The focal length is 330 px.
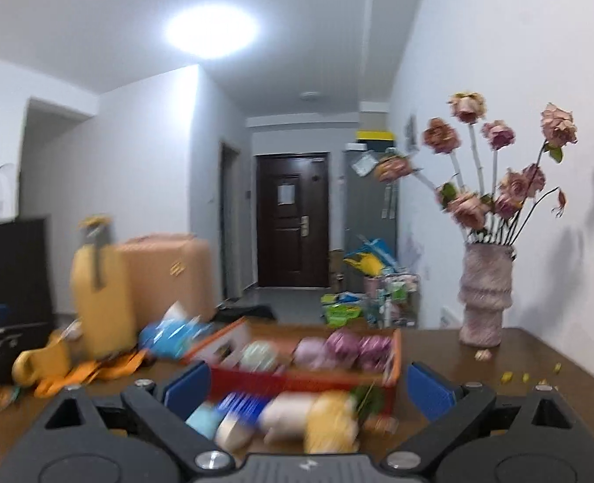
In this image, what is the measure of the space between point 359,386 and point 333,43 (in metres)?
3.038

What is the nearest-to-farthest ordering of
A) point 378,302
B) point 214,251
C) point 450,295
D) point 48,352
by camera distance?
point 48,352 < point 450,295 < point 378,302 < point 214,251

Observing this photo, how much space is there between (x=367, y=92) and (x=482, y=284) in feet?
11.050

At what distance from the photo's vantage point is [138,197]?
2.997 meters

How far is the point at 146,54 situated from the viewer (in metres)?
2.499

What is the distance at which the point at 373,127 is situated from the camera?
3762 millimetres

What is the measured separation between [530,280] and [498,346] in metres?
0.259

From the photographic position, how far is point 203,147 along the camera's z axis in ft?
10.618

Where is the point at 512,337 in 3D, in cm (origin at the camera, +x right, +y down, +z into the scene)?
(55.1, 22.5, 67.0)

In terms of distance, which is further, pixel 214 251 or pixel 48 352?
pixel 214 251

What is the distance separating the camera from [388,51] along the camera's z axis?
241.7 centimetres

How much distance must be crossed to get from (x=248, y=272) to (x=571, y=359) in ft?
14.981

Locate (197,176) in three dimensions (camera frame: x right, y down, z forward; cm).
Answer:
(-100.0, -66.9, 314.4)

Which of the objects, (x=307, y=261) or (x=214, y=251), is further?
(x=307, y=261)

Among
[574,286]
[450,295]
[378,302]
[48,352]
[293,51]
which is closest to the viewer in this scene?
[48,352]

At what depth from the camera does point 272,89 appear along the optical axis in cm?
373.4

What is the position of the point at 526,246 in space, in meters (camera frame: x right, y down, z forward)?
(0.661, -0.008, 0.774)

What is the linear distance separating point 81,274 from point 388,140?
3.177 m

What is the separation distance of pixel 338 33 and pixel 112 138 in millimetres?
2502

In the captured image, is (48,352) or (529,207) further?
(529,207)

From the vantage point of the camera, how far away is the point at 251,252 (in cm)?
495.3

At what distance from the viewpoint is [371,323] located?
2.576 m

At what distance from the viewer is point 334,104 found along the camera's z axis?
13.900 feet
